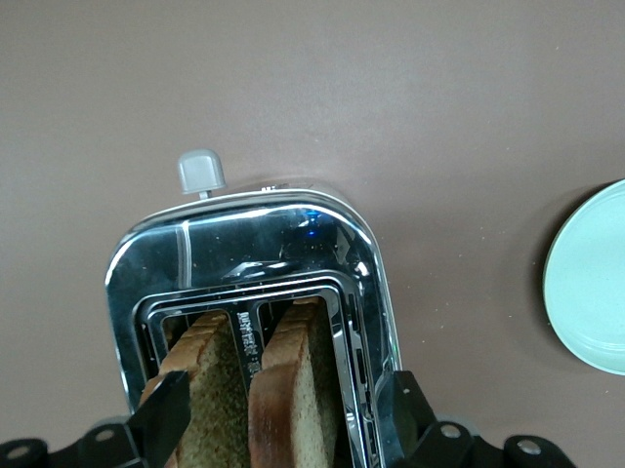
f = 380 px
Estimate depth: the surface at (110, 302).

Roughly 19.8 centimeters

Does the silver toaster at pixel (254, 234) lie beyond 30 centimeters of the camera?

No

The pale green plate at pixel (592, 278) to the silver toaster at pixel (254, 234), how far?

Roughly 35.6 centimeters

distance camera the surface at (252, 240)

Roughly 19.0 centimeters

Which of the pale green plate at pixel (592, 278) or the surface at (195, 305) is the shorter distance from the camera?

The surface at (195, 305)

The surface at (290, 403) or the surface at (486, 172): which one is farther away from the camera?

The surface at (486, 172)

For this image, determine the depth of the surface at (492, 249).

Roughly 37.3 centimeters

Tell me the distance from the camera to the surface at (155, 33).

Roughly 34.4 centimeters

